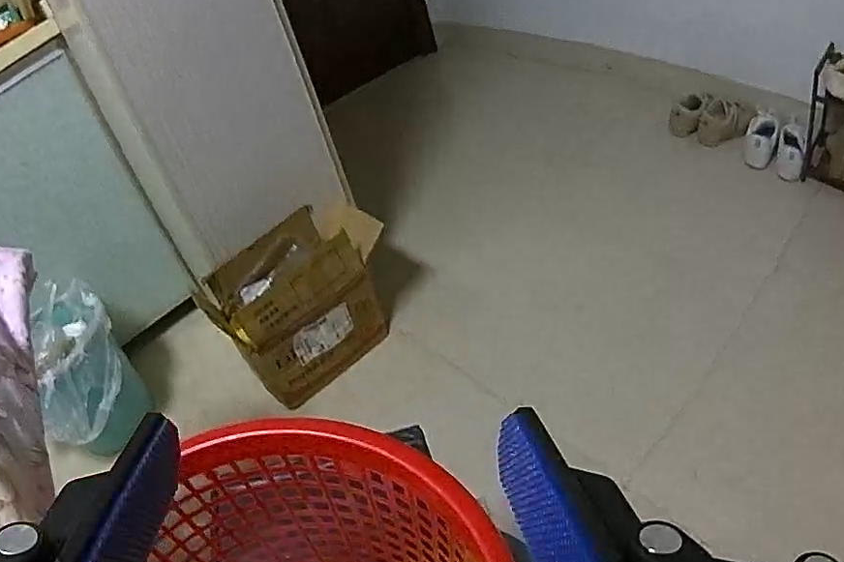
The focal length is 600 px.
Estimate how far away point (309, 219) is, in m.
1.155
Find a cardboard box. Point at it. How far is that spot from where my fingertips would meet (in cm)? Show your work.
Where the fingertips would meet: at (344, 440), depth ≈ 12.9 cm
Cardboard box: at (298, 306), depth ≈ 102.2 cm
Ahead = object depth - fingertip depth = 102.2 - 12.9 = 89.3 cm
Right of the fingertips ≈ -7.1 cm
Down from the fingertips ≈ 1.5 cm
Distance = √(ahead² + right² + down²) = √(89.3² + (-7.1)² + 1.5²) = 89.6 cm
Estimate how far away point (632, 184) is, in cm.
128.9
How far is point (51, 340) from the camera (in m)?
1.038
